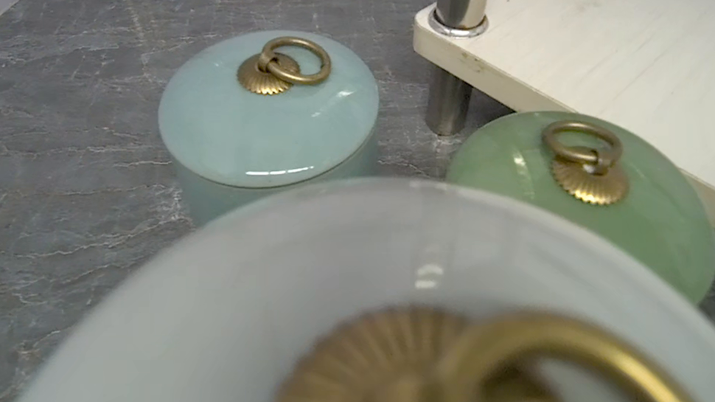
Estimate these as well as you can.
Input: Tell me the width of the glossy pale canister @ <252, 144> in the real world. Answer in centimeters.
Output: 7.7
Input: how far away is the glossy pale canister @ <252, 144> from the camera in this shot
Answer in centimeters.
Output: 16.2
